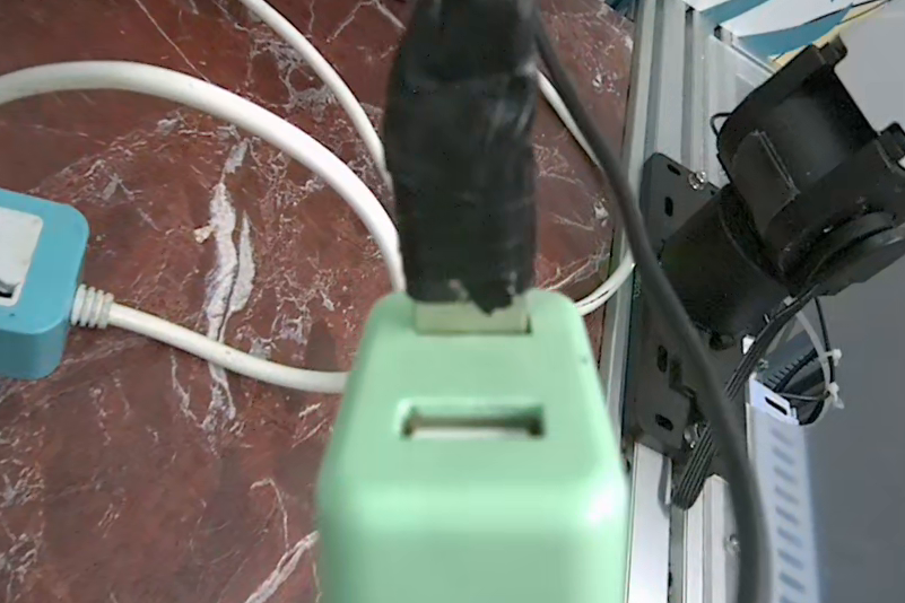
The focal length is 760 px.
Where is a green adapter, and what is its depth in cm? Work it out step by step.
Position in the image: (472, 481)
Endpoints: (320, 602), (624, 594)
Span in the image = √((624 - 320)² + (602 - 594)²) = 304 px
Actual span ≈ 2.4 cm
Distance from the camera = focal length × actual span / span in the image = 760 × 2.4 / 304 = 6.0 cm
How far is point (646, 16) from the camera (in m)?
0.61
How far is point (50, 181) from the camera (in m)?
0.30
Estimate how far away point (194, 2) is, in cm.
38.8
